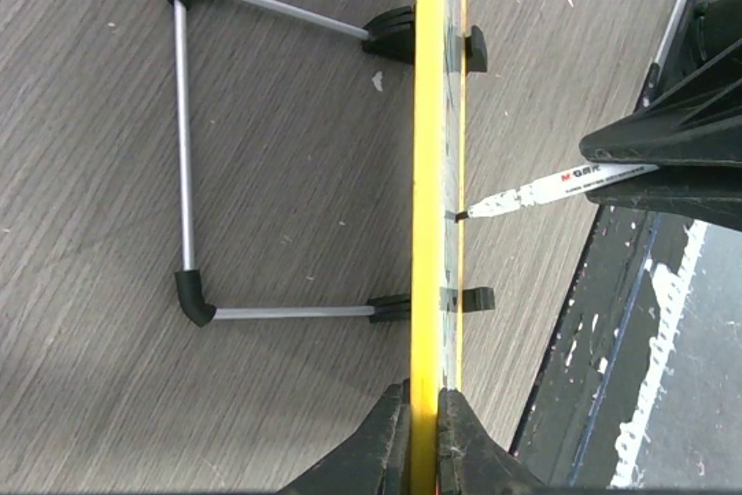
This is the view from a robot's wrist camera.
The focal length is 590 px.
Q: How far should I advance the hand so its fingertips are level with the white marker located at (586, 177)?
a. 15.8 cm
b. 7.9 cm
c. 11.2 cm
A: c
Q: what sideways move puts the gripper in line with the white marker located at (586, 177)?
a. right by 6.4 cm
b. left by 6.4 cm
A: a
